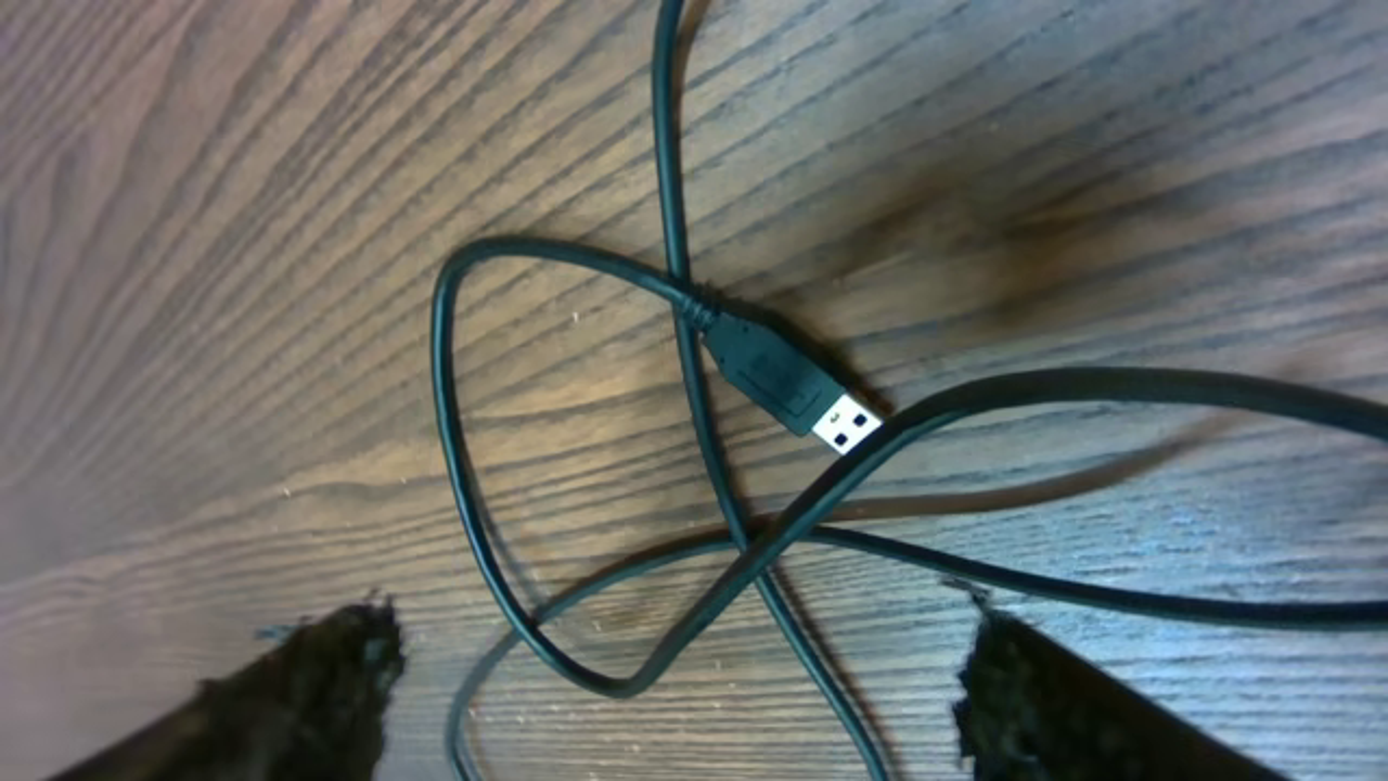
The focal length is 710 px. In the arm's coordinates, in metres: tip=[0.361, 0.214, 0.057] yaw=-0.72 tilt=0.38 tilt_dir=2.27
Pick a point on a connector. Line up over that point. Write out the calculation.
Connector: pixel (777, 372)
Spot straight below the gripper: (800, 447)
Gap right in the image ≈ -0.004 m
Gap up in the image ≈ 0.019 m
Image right, in the arm's axes = (cos(yaw), sin(yaw)) = (cos(-0.72), sin(-0.72)) = (0.752, -0.659)
Image up, in the arm's axes = (-sin(yaw), cos(yaw)) = (0.659, 0.752)
Move = gap right × image right + gap up × image up = -0.004 × (0.752, -0.659) + 0.019 × (0.659, 0.752) = (0.010, 0.017) m
Target = tip + move = (0.361, 0.214) + (0.010, 0.017) = (0.371, 0.231) m
Distance to move = √(0.010² + 0.017²) = 0.01972 m
Lined up to begin with (within 0.02 m)? 0.01972 < 0.02, so yes
